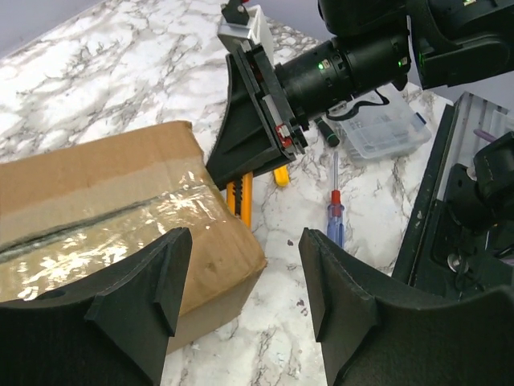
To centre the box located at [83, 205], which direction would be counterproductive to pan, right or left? right
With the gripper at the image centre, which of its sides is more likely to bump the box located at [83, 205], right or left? left
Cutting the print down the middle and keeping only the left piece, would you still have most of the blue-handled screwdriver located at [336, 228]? no
